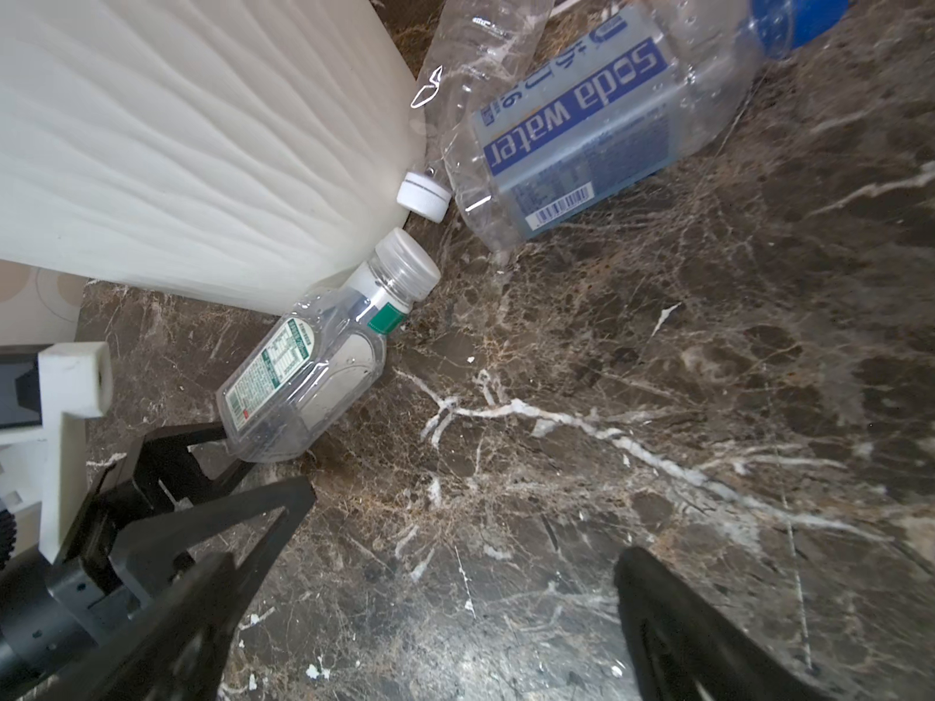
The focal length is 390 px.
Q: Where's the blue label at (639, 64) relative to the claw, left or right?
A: right
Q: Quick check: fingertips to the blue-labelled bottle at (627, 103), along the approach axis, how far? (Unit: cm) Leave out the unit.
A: 12.0
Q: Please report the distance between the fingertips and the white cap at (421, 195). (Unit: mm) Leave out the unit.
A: 197
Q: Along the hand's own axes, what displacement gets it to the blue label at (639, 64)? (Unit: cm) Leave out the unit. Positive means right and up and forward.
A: (8.7, 11.1, 12.5)
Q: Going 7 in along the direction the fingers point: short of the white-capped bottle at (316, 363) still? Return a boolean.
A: false
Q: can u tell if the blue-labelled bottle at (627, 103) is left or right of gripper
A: right
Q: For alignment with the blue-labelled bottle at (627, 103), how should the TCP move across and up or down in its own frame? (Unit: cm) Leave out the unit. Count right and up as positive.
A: (8.4, 9.8)
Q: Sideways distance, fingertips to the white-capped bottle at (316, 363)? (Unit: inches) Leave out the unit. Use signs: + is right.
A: -2.3
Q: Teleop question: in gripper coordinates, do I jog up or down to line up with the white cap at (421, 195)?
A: up
